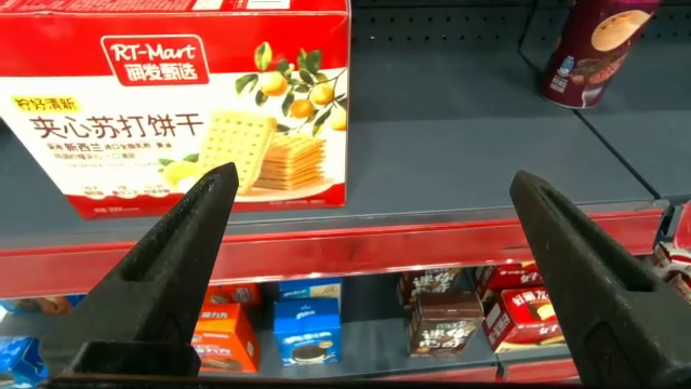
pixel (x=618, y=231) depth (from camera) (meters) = 0.29
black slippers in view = False.
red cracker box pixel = (x=177, y=103)
